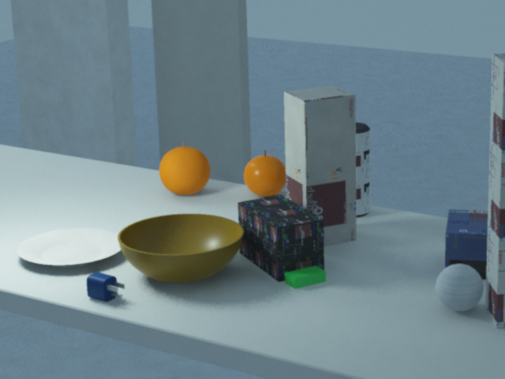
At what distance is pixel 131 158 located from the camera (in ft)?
12.856

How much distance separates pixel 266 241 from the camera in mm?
1641

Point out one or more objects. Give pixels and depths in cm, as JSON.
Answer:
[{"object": "block", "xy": [304, 277], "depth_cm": 160.5}, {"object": "box", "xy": [323, 157], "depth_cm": 171.2}]

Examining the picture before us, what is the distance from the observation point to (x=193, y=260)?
1.578 m

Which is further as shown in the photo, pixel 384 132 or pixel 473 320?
pixel 384 132

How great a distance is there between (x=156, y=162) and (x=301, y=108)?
3083 mm

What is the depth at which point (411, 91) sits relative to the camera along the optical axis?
5722 mm

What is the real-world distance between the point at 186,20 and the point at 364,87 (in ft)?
5.615

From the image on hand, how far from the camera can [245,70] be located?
4.264 meters

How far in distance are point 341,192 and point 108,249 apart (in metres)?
0.330

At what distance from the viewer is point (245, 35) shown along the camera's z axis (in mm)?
4234

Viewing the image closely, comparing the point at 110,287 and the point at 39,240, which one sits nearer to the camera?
the point at 110,287

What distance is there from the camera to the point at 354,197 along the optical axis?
1748mm

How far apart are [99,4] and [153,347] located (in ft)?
7.745

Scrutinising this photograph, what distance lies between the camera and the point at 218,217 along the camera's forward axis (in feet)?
5.611

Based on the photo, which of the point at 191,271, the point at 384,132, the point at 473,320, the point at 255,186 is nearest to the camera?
the point at 473,320

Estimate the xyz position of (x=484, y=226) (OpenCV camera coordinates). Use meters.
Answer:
(0.298, 0.047, 1.623)

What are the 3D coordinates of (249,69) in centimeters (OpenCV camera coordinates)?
(-1.4, -59.7, 629.3)
